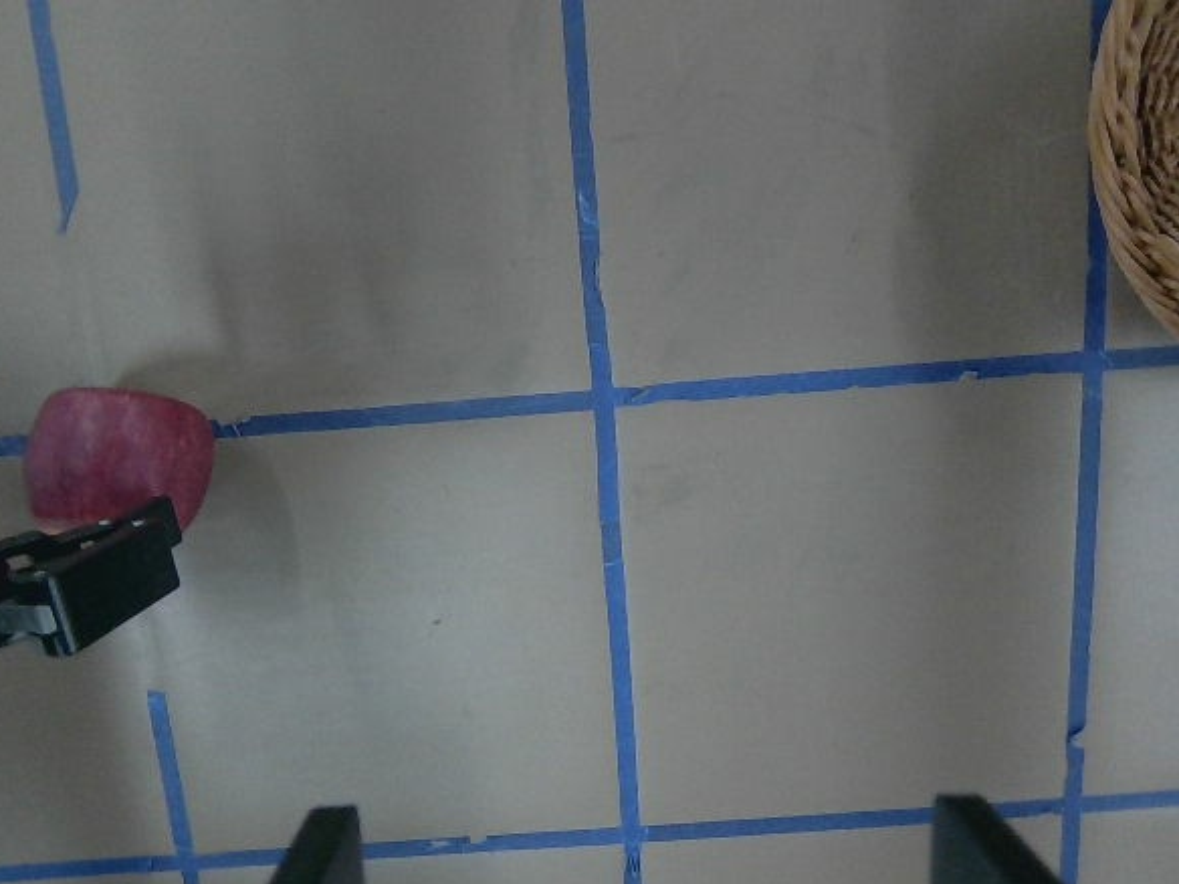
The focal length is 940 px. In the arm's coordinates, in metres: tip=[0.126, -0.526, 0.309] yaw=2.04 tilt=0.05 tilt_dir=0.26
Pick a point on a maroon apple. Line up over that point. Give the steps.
Maroon apple: pixel (108, 453)
Going straight down, the gripper lands at: (606, 509)
Offset right in the image ≈ -0.214 m
Offset up in the image ≈ 0.041 m
Image right, in the arm's axes = (cos(yaw), sin(yaw)) = (cos(2.04), sin(2.04)) = (-0.452, 0.892)
Image up, in the arm's axes = (-sin(yaw), cos(yaw)) = (-0.892, -0.452)
Move = offset right · image right + offset up · image up = -0.214 · (-0.452, 0.892) + 0.041 · (-0.892, -0.452) = (0.060, -0.209) m
Target = tip + move = (0.126, -0.526) + (0.060, -0.209) = (0.186, -0.735) m
Length of the move = √(0.060² + (-0.209)²) = 0.217 m
Lined up to begin with (within 0.02 m)? 0.217 ≥ 0.02, so no
